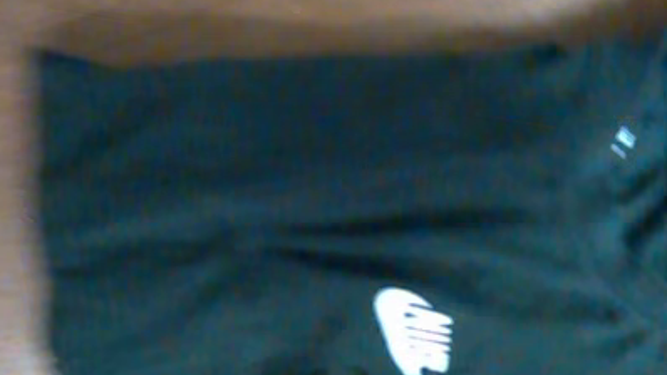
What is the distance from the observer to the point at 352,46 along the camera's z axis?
0.720 ft

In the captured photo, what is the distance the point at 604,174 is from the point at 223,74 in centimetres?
15.5

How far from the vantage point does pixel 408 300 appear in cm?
21.1

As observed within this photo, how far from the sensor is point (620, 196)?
21.6 centimetres

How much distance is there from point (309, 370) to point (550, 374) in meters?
0.098

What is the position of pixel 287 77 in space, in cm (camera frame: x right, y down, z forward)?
(-1.8, -4.3, 21.6)

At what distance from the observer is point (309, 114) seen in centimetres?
21.6

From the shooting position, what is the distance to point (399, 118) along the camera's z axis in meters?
0.216

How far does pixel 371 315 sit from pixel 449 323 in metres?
0.031

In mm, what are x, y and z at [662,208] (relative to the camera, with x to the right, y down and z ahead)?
(135, 9, 218)

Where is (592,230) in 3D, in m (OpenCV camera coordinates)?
(0.104, 0.017, 0.215)

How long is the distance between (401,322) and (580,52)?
0.415 ft

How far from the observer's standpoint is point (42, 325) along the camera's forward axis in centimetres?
22.5

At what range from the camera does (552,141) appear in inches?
8.36

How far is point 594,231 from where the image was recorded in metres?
0.215

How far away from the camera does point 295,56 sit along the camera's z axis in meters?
0.218

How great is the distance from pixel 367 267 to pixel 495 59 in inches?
3.81

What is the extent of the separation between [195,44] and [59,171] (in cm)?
7.1
